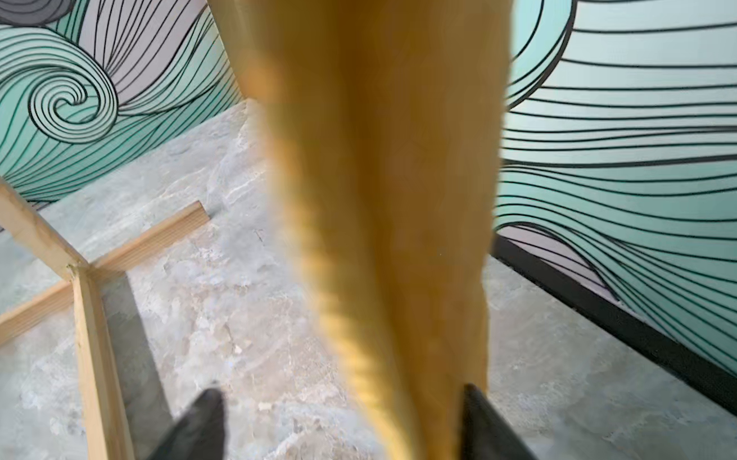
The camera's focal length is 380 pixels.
Question: What depth does the camera see the spot at (697,77) at, in inches?
Answer: about 8.3 inches

Question: Depth of the spot at (677,4) from the viewer, in inches?
Answer: about 7.9 inches

Question: From the camera's point of view, is the spot at (709,402) more than 20 inches away?
Answer: no

Question: Nearer to camera: the spot at (181,217), or the spot at (70,353)?
Answer: the spot at (70,353)

Question: how much behind the spot at (30,417) is the spot at (118,42)
Measure in inches.
Answer: about 8.6 inches

Question: The spot at (677,4) from the spot at (697,77), distance, in inches?
Answer: about 1.4 inches

Question: What's the straight distance from the spot at (30,417) over to the spot at (709,402), in inches?
Answer: about 19.6 inches

